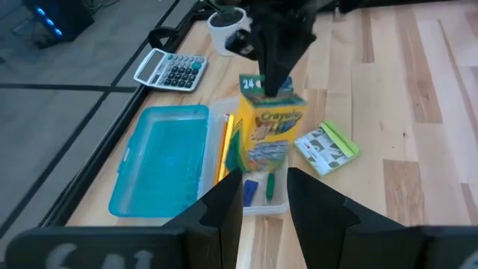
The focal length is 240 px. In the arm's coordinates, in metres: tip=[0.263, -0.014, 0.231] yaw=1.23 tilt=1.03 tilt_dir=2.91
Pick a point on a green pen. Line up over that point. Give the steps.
Green pen: pixel (270, 187)
Going straight down, the gripper lands: below the image
Error right in the image ≈ -0.009 m
Error up in the image ≈ 0.112 m
Image right, in the arm's axes = (cos(yaw), sin(yaw)) = (cos(1.23), sin(1.23)) = (0.334, 0.942)
Image up, in the arm's axes = (-sin(yaw), cos(yaw)) = (-0.942, 0.334)
Move = error right * image right + error up * image up = -0.009 * (0.334, 0.942) + 0.112 * (-0.942, 0.334) = (-0.109, 0.029) m
Target = tip + move = (0.263, -0.014) + (-0.109, 0.029) = (0.154, 0.015) m
Length of the move = sqrt((-0.109)^2 + 0.029^2) = 0.113 m
Already lined up (within 0.02 m)? 0.113 >= 0.02, so no
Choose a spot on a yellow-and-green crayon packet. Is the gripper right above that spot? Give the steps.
Yellow-and-green crayon packet: pixel (270, 127)
Going straight down, the gripper lands: below the image
Error right in the image ≈ 0.002 m
Error up in the image ≈ 0.131 m
Image right, in the arm's axes = (cos(yaw), sin(yaw)) = (cos(1.23), sin(1.23)) = (0.334, 0.942)
Image up, in the arm's axes = (-sin(yaw), cos(yaw)) = (-0.942, 0.334)
Move = error right * image right + error up * image up = 0.002 * (0.334, 0.942) + 0.131 * (-0.942, 0.334) = (-0.123, 0.046) m
Target = tip + move = (0.263, -0.014) + (-0.123, 0.046) = (0.140, 0.032) m
Length of the move = sqrt((-0.123)^2 + 0.046^2) = 0.131 m
Lined up (within 0.02 m)? 0.131 >= 0.02, so no
